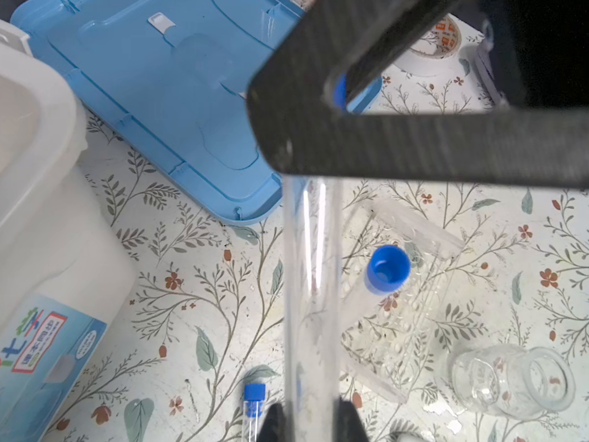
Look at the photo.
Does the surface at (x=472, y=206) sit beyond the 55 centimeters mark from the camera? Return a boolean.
False
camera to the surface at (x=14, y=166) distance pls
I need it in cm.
Looks like 12.2 centimeters.
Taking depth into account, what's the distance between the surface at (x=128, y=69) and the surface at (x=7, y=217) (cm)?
That's roughly 29.1 centimeters.
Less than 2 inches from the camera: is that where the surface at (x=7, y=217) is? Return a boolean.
False
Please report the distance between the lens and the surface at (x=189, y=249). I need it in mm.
294 millimeters.
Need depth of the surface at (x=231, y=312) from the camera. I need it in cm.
27.7 centimeters.
